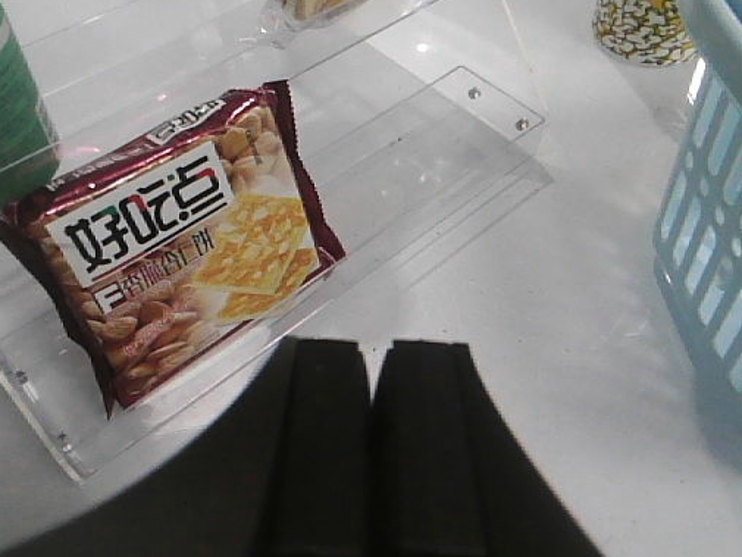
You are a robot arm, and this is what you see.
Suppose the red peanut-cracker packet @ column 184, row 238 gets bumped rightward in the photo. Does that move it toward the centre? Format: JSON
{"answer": "yes"}
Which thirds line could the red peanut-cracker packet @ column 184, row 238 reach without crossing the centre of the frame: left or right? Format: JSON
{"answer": "left"}
